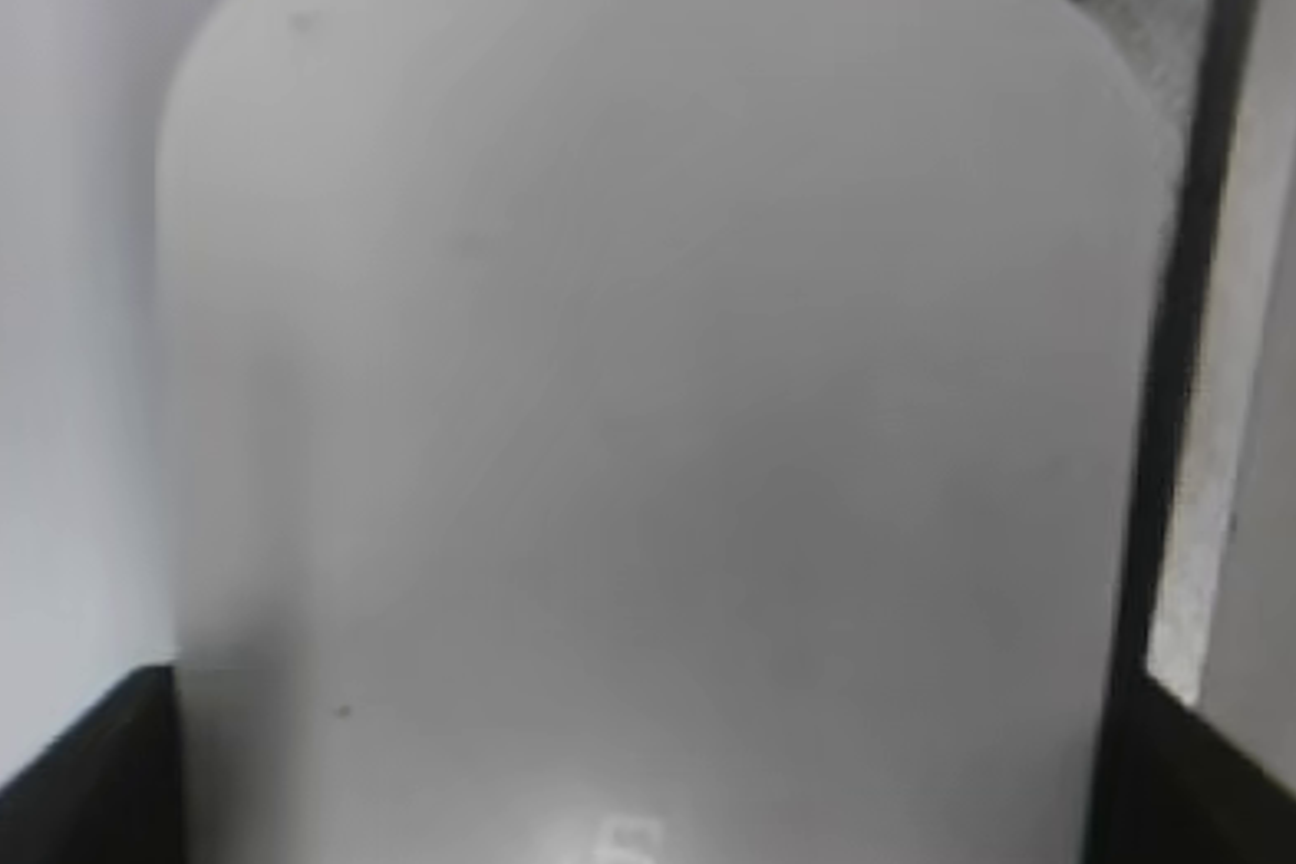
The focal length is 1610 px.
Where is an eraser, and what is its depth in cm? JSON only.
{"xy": [631, 351], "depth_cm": 9.8}
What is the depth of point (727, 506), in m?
0.100
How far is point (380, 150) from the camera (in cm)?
9.6
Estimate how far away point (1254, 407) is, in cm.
14.6
